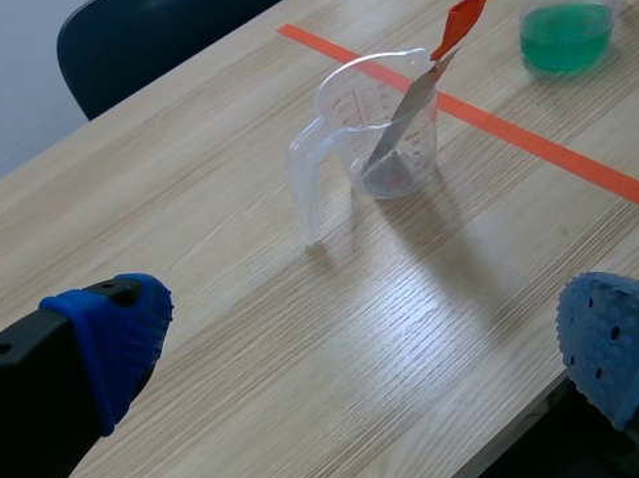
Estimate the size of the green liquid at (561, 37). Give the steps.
Actual size ≈ 7.2 cm
Opposite edges: (521, 37), (609, 37)
Size in pixels = 609 - 521 = 88 px
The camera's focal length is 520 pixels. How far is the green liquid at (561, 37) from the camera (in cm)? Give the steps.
Depth = focal length · actual size / size in pixels = 520 · 7.2 / 88 = 42.5 cm
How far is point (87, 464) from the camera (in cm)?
35.1
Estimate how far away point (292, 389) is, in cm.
34.6
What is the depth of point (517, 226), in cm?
37.6
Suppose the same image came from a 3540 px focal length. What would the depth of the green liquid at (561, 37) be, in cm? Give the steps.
Depth = focal length · actual size / size in pixels = 3540 · 7.2 / 88 = 289.6 cm
